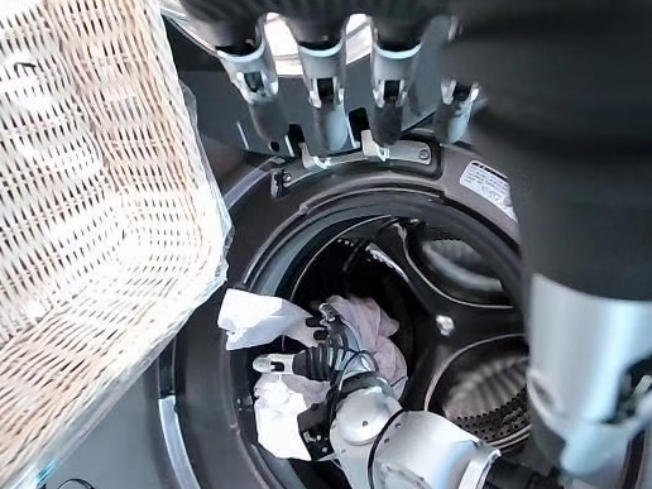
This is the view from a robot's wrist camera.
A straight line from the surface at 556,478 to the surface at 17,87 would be 39.1 cm long.
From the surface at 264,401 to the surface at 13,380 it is 22.4 cm.
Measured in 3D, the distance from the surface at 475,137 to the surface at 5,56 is 28.1 cm.
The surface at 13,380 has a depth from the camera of 24.1 cm.
